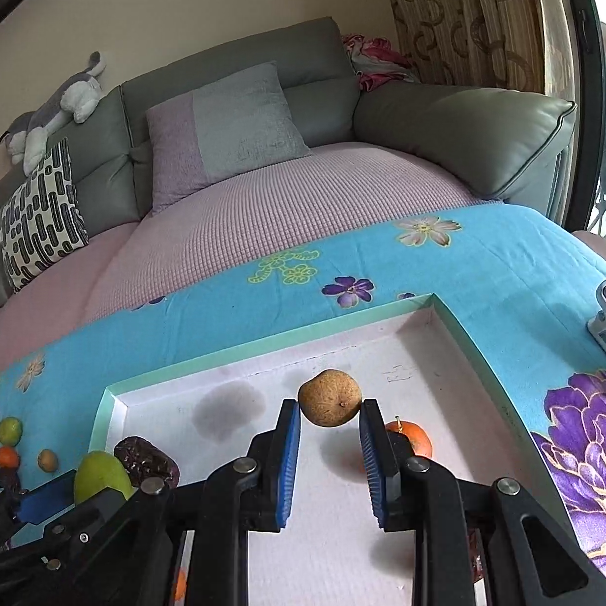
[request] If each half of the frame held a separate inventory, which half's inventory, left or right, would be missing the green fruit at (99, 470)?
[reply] right
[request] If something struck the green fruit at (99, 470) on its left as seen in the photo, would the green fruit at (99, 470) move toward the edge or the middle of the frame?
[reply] the middle
